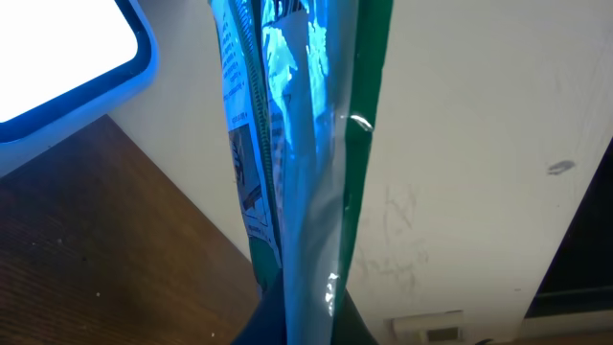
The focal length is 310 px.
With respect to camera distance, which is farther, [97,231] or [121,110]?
[121,110]

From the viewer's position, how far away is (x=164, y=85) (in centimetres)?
22.0

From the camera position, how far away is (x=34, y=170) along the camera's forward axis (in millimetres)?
176

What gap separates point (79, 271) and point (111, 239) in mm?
31

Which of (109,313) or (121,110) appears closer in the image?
(109,313)

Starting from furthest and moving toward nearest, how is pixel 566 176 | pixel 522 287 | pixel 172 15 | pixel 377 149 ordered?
pixel 522 287 → pixel 566 176 → pixel 377 149 → pixel 172 15

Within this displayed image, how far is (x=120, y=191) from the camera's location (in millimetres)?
232

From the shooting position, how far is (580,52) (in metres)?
0.206

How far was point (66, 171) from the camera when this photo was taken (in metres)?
0.194

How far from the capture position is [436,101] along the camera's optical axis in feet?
0.764

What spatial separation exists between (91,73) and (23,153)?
0.042m

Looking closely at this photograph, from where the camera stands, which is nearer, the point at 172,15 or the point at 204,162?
the point at 172,15

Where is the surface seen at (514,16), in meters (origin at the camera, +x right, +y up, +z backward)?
(0.130, 0.095, -0.190)

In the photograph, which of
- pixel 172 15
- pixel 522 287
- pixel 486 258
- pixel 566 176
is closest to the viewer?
pixel 172 15

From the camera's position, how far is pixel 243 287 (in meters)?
0.374

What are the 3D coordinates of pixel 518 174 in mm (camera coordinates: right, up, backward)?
(203, -3, -291)

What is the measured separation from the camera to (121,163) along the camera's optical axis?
0.239m

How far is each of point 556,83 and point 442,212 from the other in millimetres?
157

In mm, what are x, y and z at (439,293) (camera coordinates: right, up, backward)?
(210, -190, -479)

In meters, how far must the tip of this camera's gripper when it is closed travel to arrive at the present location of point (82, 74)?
0.122

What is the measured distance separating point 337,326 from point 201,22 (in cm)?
19.0

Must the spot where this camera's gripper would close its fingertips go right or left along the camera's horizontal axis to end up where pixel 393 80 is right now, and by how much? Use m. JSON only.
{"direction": "right", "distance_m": 0.064}

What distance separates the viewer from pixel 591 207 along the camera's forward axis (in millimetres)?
326

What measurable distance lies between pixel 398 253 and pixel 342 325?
0.358 meters

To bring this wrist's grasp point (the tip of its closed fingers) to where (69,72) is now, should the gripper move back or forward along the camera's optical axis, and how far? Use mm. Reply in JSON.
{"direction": "forward", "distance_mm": 28}

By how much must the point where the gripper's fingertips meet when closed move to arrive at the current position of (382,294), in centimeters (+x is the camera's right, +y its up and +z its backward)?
(12.4, -15.8, -38.9)

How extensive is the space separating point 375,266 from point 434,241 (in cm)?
8.8
